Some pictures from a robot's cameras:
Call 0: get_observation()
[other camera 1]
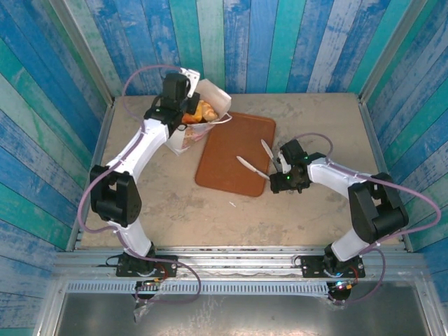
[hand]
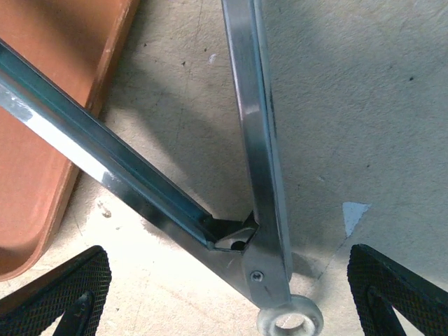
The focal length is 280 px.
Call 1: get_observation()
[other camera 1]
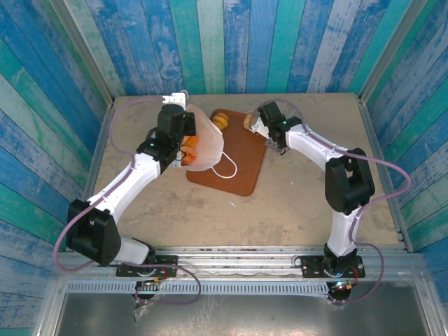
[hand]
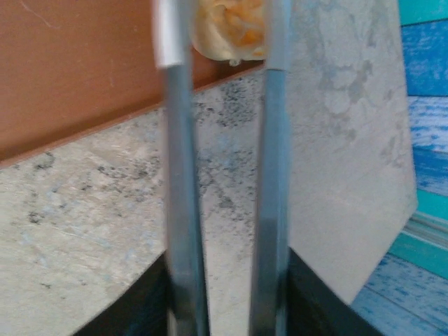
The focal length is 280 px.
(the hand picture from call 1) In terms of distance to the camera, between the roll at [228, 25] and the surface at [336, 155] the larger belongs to the surface at [336, 155].
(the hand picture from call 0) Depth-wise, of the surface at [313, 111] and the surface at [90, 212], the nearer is the surface at [313, 111].
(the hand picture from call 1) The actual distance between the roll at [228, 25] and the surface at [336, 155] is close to 203 millimetres.
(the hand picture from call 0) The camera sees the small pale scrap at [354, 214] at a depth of 101 millimetres.
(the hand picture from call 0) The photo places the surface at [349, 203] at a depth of 100 millimetres.
